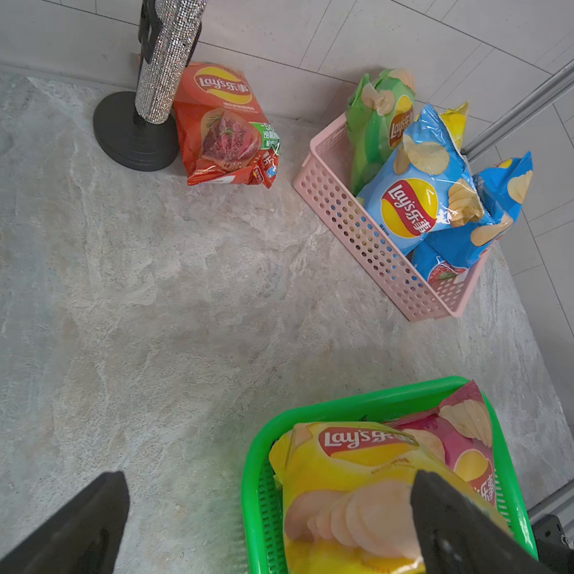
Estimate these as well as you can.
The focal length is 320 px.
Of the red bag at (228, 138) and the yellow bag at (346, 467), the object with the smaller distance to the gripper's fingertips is the yellow bag.
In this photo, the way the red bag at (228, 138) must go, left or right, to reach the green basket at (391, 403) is right.
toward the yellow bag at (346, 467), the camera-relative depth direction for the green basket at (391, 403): closer
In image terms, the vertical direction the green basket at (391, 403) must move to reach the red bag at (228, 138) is up.
